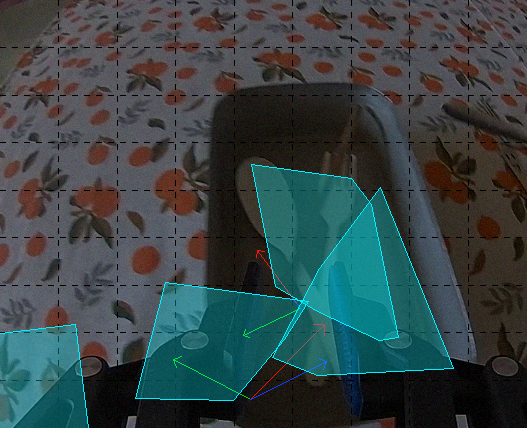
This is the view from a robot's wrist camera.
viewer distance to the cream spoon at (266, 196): 226 millimeters
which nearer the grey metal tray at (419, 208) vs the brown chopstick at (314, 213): The grey metal tray
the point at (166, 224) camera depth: 244 millimeters
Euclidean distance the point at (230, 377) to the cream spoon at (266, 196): 160 millimeters
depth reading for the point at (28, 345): 198 millimeters
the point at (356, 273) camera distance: 217 millimeters
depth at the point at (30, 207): 258 millimeters
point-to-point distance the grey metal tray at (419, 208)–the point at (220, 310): 143 millimeters
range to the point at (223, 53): 347 millimeters
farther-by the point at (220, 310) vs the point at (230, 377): 23 millimeters
